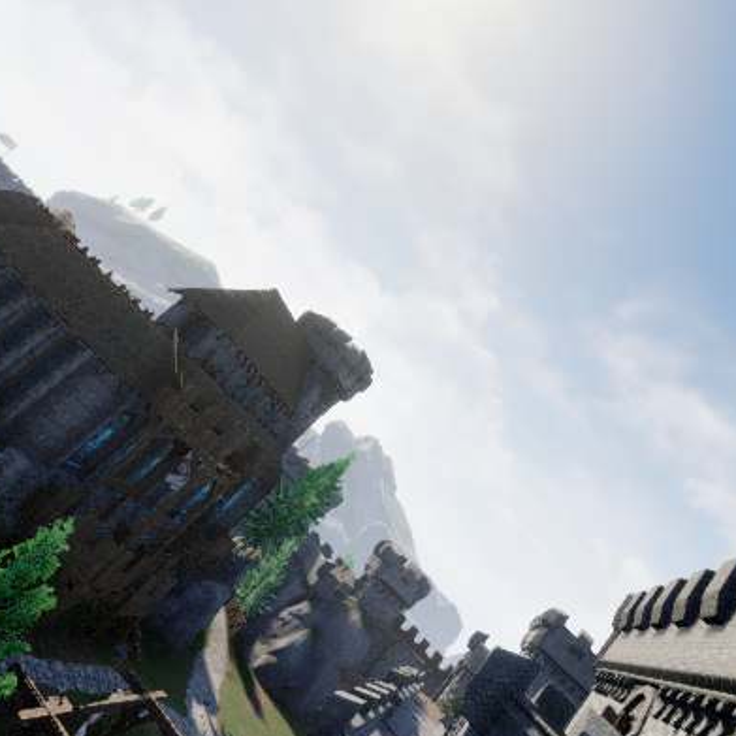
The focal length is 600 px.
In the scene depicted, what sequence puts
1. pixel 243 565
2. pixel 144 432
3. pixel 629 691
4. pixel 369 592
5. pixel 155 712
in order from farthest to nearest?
1. pixel 369 592
2. pixel 243 565
3. pixel 144 432
4. pixel 155 712
5. pixel 629 691

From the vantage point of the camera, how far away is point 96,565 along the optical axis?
33.3 m

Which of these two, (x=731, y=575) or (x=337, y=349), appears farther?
(x=337, y=349)

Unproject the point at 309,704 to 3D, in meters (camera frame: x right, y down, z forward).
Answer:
(-5.13, 33.32, 64.15)

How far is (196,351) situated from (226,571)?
23.2 m

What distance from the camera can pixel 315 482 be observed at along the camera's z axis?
56.4m

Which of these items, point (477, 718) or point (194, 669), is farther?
point (194, 669)

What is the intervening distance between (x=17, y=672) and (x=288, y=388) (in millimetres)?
37371

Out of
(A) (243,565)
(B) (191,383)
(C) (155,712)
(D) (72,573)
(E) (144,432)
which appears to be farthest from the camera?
(A) (243,565)

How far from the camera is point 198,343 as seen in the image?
152 feet

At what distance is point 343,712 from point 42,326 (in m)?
26.4

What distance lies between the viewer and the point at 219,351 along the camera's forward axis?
150 ft

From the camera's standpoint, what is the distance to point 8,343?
124 feet

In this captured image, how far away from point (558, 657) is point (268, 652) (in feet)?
95.1

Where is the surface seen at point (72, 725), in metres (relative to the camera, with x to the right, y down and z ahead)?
(-13.37, 16.53, 31.85)

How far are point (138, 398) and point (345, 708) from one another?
20.8m

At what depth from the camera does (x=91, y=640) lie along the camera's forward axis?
37186 mm

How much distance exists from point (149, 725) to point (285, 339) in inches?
1112

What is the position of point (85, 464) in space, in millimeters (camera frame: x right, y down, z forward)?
(-15979, 5382, 38507)

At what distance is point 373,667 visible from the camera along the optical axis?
71.5 metres

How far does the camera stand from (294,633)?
66805mm

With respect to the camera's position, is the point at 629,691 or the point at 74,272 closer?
the point at 629,691

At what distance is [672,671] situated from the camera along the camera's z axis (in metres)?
16.4
